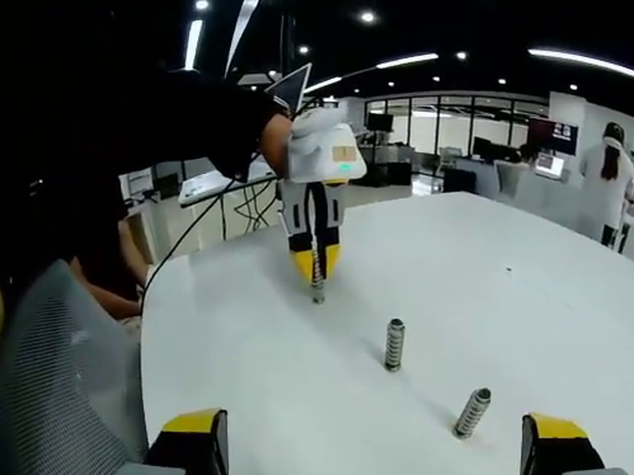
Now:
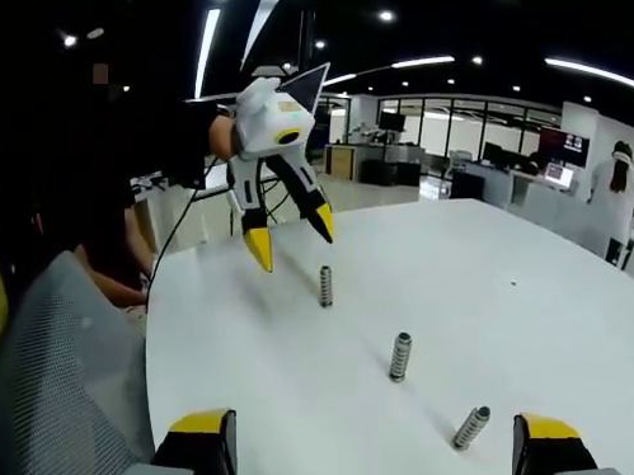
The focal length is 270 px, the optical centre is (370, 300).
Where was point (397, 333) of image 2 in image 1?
[388, 320]
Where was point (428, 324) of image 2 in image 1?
[422, 315]
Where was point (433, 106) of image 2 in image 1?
[420, 104]
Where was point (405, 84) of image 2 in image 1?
[391, 84]
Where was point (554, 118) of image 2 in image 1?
[541, 109]
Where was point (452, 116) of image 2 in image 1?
[440, 113]
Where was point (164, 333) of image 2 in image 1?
[159, 338]
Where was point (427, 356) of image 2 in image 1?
[423, 345]
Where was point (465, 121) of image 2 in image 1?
[453, 117]
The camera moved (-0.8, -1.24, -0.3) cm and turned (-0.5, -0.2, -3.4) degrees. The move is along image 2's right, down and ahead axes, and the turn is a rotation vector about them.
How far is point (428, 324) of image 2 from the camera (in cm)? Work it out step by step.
Match in image 1: (422, 315)
Lens distortion: small
Corrected for the turn = (422, 315) rotated by (0.5, 0.2, 3.4) degrees = (422, 316)
Shift in y = 316 - 324 = -8 px, too small to triangulate
Depth by eye: about 34.9 cm
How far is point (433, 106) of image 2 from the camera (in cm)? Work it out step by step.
Match in image 1: (420, 104)
Lens distortion: too large to triangulate
Depth by eye: about 485.6 cm
